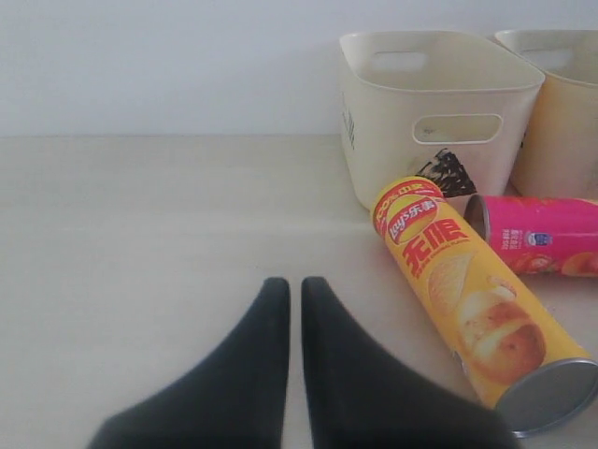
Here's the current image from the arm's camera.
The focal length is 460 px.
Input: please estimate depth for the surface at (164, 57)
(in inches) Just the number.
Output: 25.0
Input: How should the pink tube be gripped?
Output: Grip it gently around its sides so that it doesn't get crushed or roll away.
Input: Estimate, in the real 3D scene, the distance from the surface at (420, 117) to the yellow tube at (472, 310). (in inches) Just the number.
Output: 7.3
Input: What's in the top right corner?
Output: There are cream plastic bins with handle holes there.
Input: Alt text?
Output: A yellow chip tube and a pink tube lie by cream bins on a pale surface, with dark gripper fingers at the bottom.
